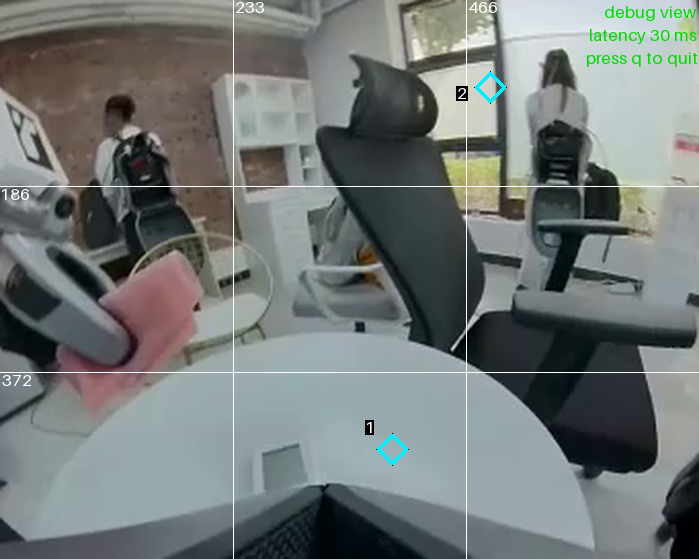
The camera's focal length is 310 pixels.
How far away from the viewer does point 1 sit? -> It's roughly 24 cm from the lens.
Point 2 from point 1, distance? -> Just about 343 cm.
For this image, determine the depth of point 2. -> Looks like 269 cm.
